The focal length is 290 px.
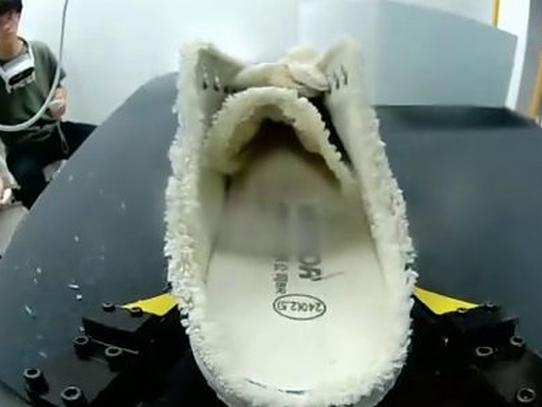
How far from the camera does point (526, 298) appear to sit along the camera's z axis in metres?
0.10

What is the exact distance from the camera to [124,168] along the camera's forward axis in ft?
0.78

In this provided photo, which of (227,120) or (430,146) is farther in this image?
(430,146)

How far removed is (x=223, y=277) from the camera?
0.327 feet

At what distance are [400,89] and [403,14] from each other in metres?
0.10

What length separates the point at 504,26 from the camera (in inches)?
50.52

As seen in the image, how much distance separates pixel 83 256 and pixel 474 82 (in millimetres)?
509

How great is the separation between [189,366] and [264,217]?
0.07 metres

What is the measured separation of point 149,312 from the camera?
0.260 feet

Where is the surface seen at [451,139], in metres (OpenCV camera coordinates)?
(0.187, -0.065, 0.253)

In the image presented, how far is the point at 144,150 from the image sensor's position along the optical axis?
0.27m

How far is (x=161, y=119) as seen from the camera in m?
0.34

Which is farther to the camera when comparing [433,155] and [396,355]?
[433,155]

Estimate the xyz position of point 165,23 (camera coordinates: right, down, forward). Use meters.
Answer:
(-0.582, -0.930, 1.239)

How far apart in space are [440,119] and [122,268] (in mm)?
362

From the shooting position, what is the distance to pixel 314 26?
0.48 m

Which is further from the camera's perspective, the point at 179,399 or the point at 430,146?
the point at 430,146
